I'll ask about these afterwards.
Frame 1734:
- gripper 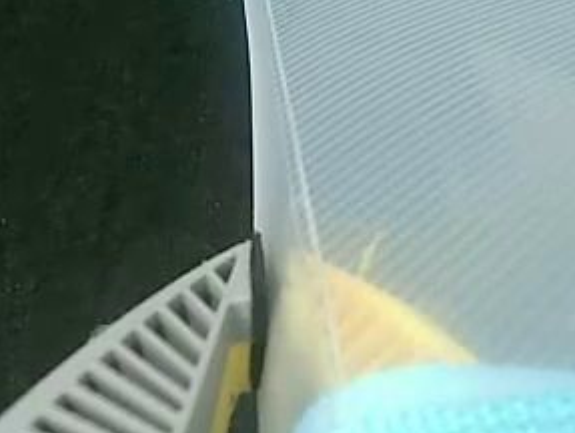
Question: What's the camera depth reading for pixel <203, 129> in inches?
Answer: 10.0 inches

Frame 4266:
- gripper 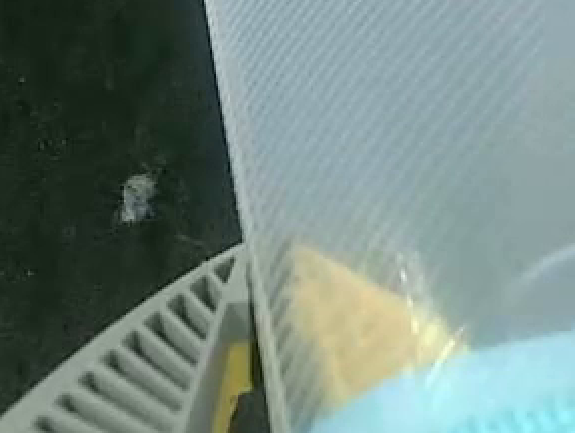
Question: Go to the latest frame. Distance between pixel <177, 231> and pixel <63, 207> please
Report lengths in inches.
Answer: 1.3 inches

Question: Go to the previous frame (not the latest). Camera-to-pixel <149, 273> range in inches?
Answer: 9.3 inches

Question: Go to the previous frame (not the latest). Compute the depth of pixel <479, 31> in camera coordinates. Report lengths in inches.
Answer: 10.1 inches

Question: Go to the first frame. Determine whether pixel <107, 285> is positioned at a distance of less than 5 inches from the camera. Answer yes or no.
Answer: no

